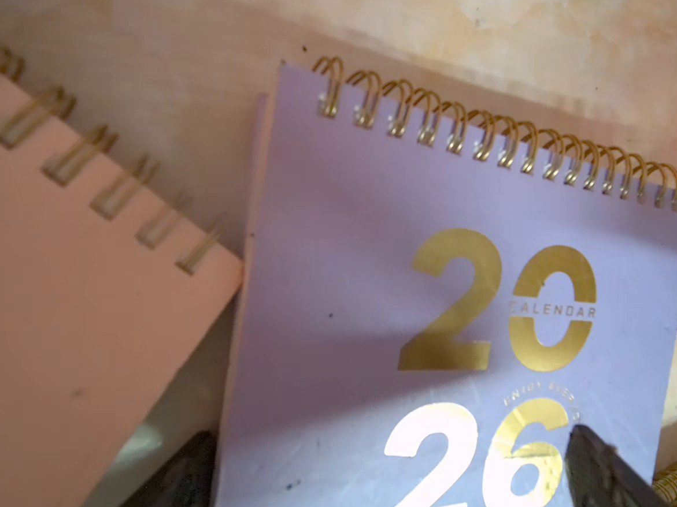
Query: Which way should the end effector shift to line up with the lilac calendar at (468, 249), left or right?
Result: right
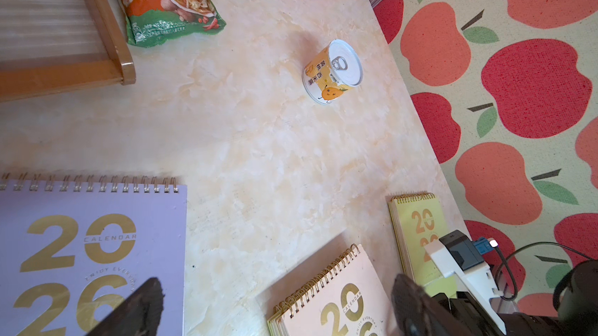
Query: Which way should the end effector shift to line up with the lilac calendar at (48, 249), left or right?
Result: left
